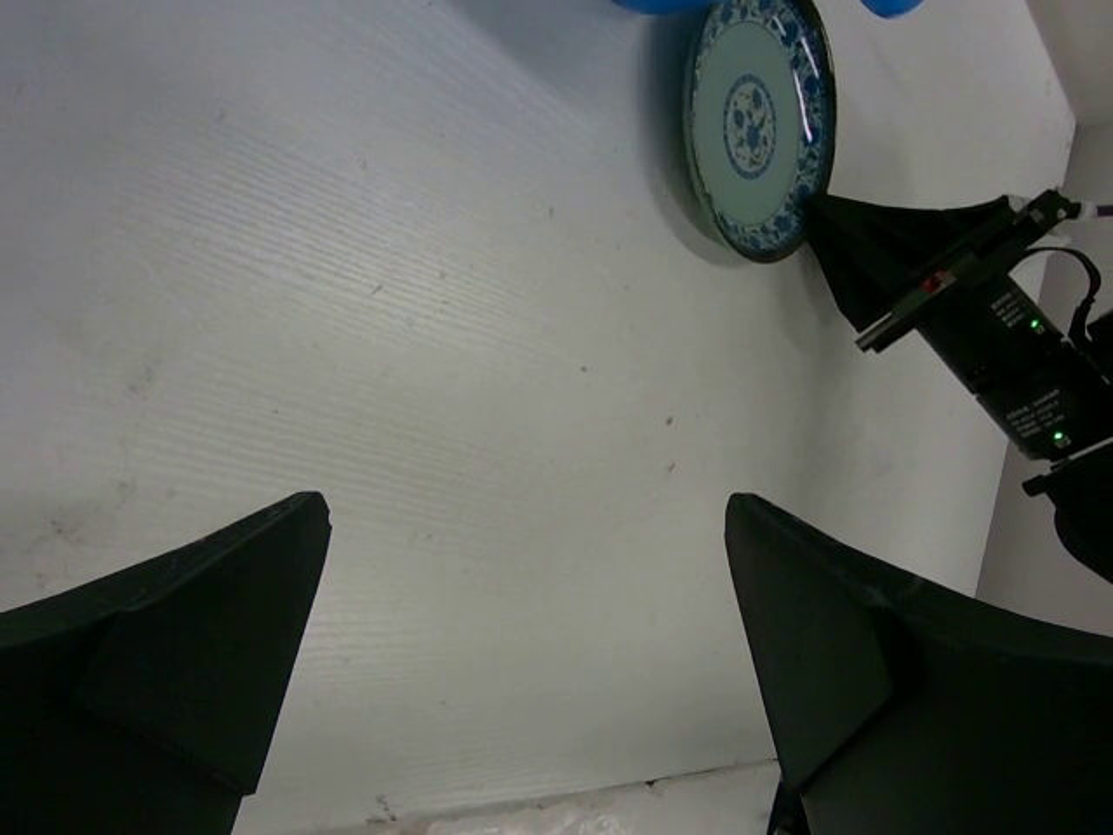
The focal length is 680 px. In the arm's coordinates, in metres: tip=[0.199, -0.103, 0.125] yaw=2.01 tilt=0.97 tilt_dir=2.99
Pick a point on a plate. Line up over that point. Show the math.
Plate: at (759, 91)
Spot straight below the gripper: (331, 437)
Gap right in the image ≈ 0.245 m
Gap up in the image ≈ 0.168 m
Image right, in the arm's axes = (cos(yaw), sin(yaw)) = (cos(2.01), sin(2.01)) = (-0.425, 0.905)
Image up, in the arm's axes = (-sin(yaw), cos(yaw)) = (-0.905, -0.425)
Move = gap right * image right + gap up * image up = 0.245 * (-0.425, 0.905) + 0.168 * (-0.905, -0.425) = (-0.256, 0.150) m
Target = tip + move = (0.199, -0.103) + (-0.256, 0.150) = (-0.057, 0.047) m
Length of the move = sqrt((-0.256)^2 + 0.150^2) = 0.297 m
Already lined up (within 0.02 m)? 0.297 >= 0.02, so no
